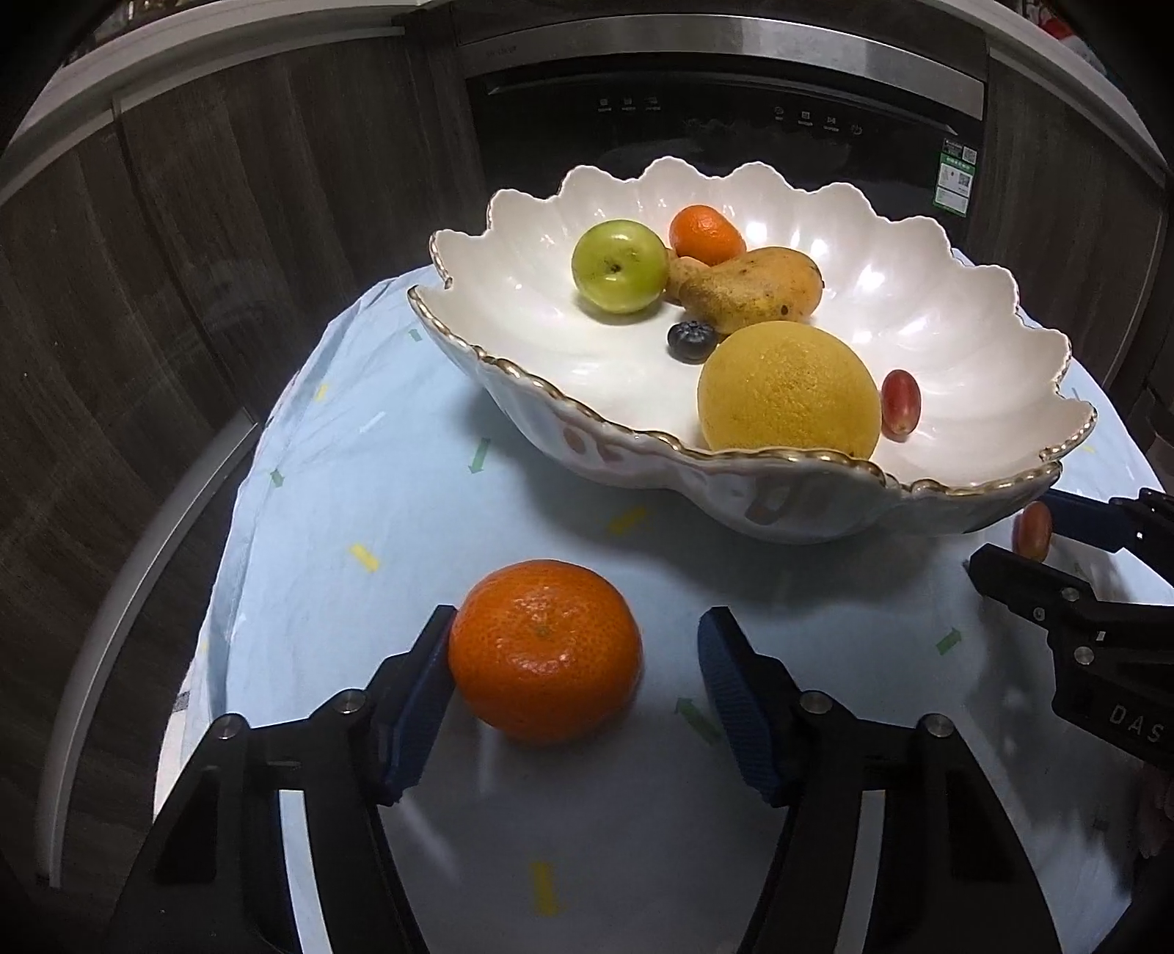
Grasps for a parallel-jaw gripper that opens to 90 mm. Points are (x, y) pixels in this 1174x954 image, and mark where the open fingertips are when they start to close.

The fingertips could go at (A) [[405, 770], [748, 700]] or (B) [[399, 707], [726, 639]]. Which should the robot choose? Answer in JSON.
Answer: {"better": "B", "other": "slips"}

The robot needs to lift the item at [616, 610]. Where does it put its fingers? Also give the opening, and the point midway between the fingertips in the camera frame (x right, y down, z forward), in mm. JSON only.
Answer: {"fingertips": [[440, 712], [668, 616]], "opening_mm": 66, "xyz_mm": [-7, 43, 110]}

